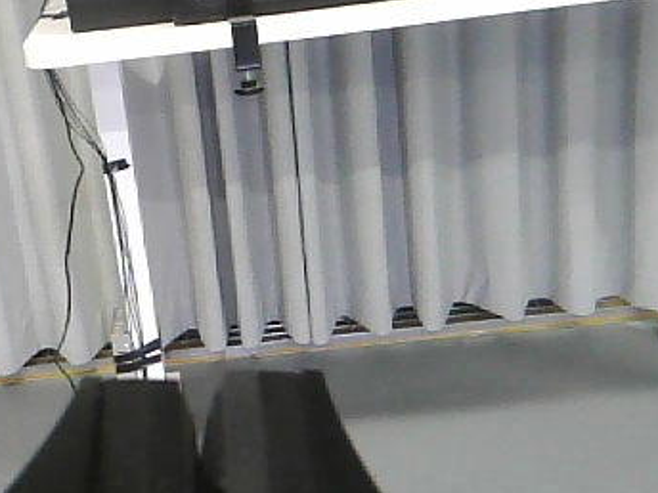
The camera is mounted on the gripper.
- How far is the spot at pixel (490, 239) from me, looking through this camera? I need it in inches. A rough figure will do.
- 80 inches
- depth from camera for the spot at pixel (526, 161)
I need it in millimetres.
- 1997 millimetres
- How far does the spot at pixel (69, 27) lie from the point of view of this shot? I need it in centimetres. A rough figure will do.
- 109 centimetres
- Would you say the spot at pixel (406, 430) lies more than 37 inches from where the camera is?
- yep
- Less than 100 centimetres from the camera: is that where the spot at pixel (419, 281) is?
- nope
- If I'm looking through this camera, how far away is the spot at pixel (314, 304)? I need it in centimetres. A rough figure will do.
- 201 centimetres
